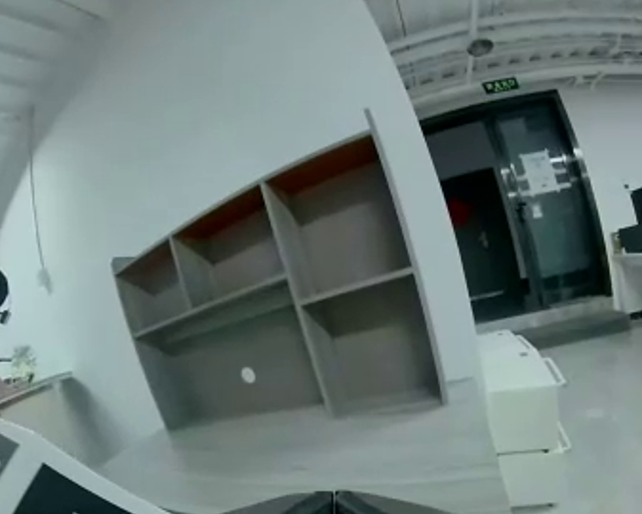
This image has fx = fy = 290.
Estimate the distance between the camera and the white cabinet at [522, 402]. 72.0 centimetres.
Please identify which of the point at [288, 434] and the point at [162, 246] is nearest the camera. The point at [288, 434].
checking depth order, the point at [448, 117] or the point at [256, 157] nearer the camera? The point at [256, 157].
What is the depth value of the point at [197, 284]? 77.1 centimetres.
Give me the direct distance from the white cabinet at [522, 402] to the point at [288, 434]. 76.3 centimetres.
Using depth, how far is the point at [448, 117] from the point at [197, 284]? 331.4 centimetres.
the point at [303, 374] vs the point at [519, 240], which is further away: The point at [519, 240].
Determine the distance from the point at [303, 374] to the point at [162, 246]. 53.3 centimetres.
